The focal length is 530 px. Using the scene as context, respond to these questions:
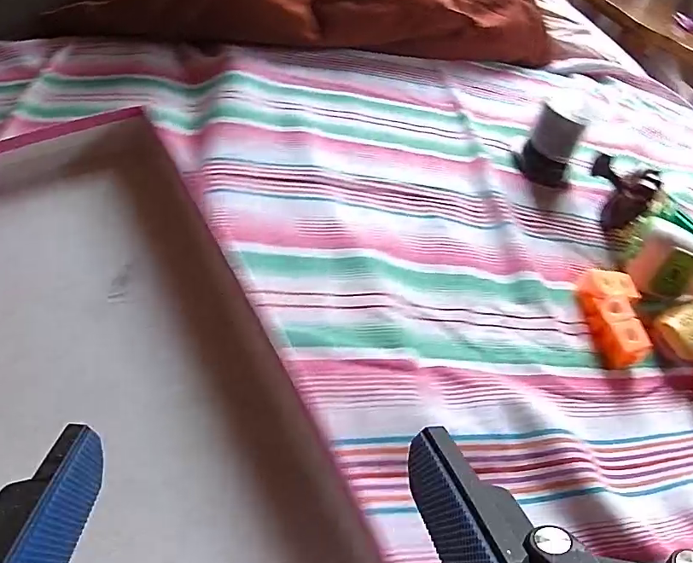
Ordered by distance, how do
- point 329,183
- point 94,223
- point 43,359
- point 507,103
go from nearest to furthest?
point 43,359 → point 94,223 → point 329,183 → point 507,103

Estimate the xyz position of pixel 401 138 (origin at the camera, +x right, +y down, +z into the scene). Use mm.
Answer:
(44, -108, 395)

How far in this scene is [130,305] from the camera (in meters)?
0.239

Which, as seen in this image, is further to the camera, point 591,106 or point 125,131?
point 591,106

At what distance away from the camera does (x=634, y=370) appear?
0.961 ft

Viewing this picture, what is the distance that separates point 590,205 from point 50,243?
391 mm

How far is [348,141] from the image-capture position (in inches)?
14.79

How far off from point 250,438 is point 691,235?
0.324m

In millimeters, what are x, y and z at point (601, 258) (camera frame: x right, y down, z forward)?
(188, -18, 357)

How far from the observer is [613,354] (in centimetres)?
28.7

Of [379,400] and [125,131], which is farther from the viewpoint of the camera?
[125,131]

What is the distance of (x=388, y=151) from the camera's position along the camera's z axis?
38.0 centimetres

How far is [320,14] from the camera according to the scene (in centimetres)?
43.6

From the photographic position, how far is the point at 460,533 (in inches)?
3.40

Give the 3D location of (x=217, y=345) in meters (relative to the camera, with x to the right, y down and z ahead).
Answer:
(-0.058, 0.029, 0.235)

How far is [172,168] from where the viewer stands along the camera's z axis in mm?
281

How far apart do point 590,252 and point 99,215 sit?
328mm

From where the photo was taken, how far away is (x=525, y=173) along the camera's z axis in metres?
0.402

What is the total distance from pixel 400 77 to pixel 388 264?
243 millimetres

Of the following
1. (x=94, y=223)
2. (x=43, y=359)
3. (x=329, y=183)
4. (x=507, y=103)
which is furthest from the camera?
(x=507, y=103)

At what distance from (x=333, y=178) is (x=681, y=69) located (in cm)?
116.6

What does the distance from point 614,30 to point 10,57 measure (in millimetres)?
1146

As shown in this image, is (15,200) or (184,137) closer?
(15,200)
